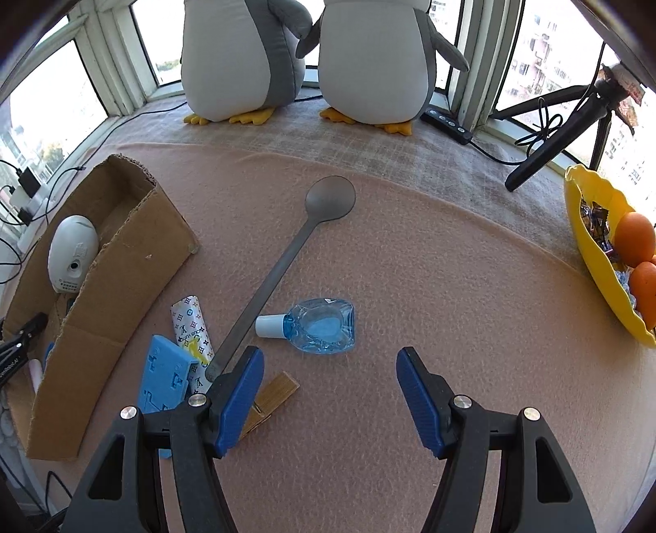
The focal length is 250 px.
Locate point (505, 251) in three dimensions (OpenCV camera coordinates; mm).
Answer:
(139, -26, 164)

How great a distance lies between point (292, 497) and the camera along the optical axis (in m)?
0.104

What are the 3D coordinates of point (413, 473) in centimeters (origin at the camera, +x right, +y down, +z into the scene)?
(4.8, 10.6, 10.8)

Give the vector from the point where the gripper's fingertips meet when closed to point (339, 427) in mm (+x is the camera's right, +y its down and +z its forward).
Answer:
(4, 41, -6)

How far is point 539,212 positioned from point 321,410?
265 mm

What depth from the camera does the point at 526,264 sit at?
0.522 feet

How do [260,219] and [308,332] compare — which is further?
[260,219]

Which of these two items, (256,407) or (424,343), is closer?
(256,407)

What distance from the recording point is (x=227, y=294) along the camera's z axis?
0.158 meters

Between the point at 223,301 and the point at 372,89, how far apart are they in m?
0.231

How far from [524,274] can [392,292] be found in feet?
0.375

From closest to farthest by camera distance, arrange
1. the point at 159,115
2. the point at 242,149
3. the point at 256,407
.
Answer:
1. the point at 256,407
2. the point at 242,149
3. the point at 159,115

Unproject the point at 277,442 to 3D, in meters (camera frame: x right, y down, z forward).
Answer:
(-0.029, 0.087, 0.120)

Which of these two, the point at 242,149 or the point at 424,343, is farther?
the point at 242,149

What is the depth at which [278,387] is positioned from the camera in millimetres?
122

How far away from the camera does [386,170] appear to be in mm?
204

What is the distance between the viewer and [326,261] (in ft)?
0.541

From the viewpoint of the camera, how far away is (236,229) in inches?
7.07

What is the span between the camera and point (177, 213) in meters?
0.140

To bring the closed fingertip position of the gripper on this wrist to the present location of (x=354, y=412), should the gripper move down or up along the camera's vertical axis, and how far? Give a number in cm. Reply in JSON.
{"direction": "down", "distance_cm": 3.3}

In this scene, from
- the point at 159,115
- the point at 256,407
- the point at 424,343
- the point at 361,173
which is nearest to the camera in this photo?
the point at 256,407

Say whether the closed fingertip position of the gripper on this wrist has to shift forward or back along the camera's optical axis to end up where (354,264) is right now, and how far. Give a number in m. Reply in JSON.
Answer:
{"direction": "forward", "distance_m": 0.034}

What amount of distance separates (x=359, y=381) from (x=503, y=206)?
0.200m

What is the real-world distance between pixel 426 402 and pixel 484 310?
4.10 inches

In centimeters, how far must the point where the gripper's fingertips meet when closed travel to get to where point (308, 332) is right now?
1.7

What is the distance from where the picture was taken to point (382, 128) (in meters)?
0.237

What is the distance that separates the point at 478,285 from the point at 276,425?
6.16 inches
